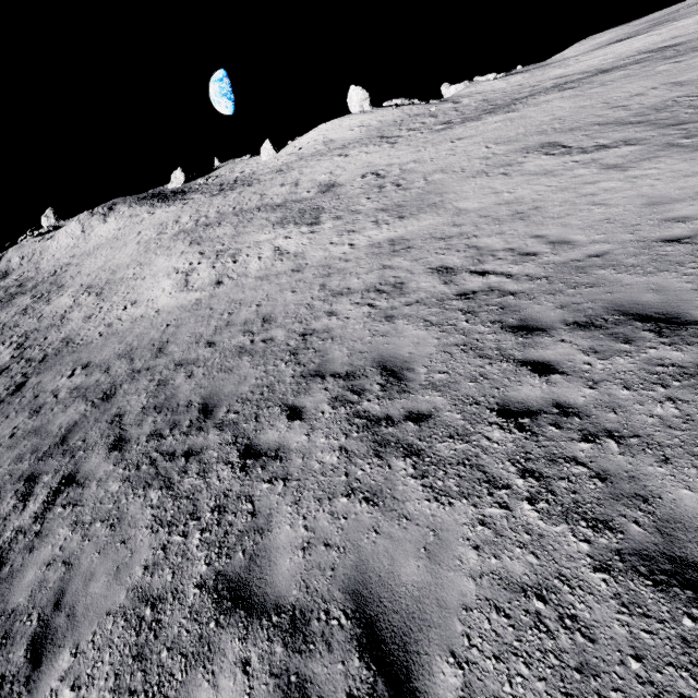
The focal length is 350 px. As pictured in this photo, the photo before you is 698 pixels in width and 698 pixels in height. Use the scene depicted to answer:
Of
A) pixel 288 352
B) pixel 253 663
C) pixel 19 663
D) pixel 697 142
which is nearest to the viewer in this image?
pixel 253 663

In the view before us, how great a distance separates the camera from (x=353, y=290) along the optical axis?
10.6 meters

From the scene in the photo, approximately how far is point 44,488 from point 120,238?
3823cm

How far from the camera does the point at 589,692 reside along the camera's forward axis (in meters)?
2.40

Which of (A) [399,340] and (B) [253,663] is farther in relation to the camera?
(A) [399,340]

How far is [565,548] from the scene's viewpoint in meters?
3.16

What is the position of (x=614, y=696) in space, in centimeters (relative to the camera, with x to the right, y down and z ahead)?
(178, 233, 234)

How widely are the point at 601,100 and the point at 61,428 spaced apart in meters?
26.4

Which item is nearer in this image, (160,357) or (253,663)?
(253,663)

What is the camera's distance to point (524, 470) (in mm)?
3930

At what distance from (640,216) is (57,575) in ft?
43.1

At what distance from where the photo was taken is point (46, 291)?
27375 millimetres

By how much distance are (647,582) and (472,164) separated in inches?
718

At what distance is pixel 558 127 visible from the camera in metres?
16.7

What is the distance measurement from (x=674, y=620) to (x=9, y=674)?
257 inches

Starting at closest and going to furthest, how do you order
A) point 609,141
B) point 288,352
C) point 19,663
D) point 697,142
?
point 19,663, point 288,352, point 697,142, point 609,141

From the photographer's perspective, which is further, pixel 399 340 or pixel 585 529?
pixel 399 340

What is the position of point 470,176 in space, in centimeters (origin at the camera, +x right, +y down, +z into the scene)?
(550, -782, 1578)

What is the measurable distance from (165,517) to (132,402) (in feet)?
16.3

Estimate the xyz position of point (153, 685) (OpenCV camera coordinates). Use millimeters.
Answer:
(-1871, 3216, 3336)

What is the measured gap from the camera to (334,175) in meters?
26.7

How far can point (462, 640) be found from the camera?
285cm

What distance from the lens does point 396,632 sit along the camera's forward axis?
305 centimetres
